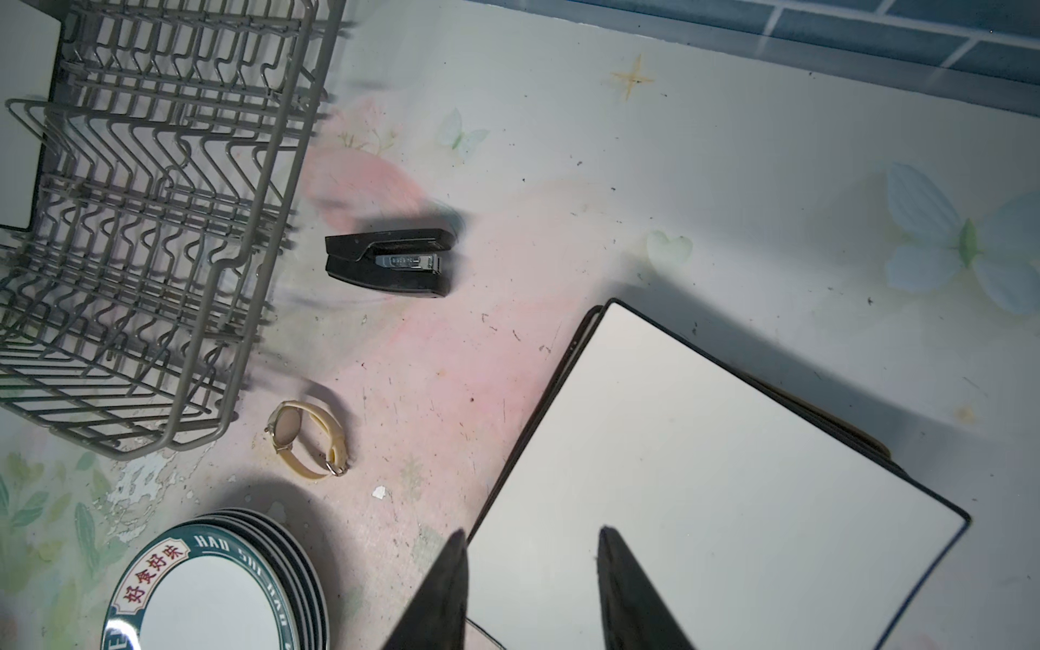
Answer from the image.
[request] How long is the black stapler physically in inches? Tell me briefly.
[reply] My estimate is 3.8 inches.
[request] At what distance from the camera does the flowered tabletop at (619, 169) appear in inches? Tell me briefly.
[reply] 11.4 inches.
